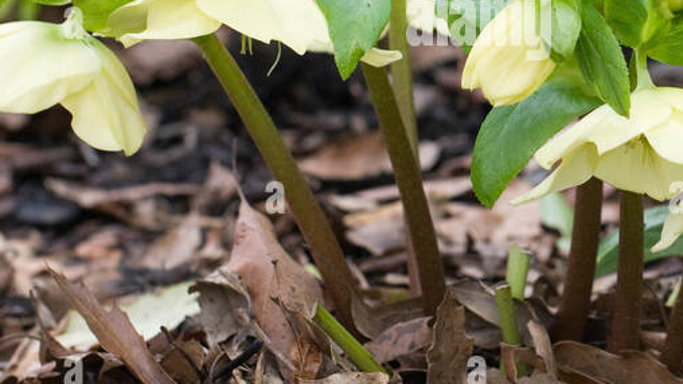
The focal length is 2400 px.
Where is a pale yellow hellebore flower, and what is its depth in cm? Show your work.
Position in the image: (229, 10)
Edge pixels: (121, 7), (397, 55)
Size in the image = √((397 - 121)² + (55 - 7)²) = 280 px
Actual size ≈ 7.6 cm
Distance = focal length · actual size / size in the image = 2400 · 7.6 / 280 = 65.1 cm
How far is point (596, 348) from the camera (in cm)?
74.2
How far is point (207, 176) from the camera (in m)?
0.98
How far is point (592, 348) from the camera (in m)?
0.74
